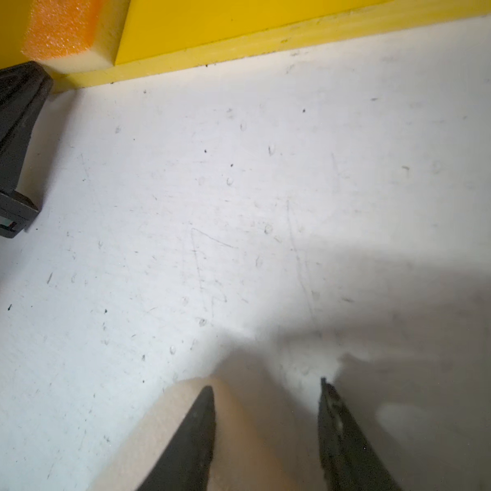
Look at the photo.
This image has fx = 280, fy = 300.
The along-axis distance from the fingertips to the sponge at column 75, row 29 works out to 13.7 centimetres.
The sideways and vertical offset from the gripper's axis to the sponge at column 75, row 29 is 11.2 centimetres to the left and 11.9 centimetres up.
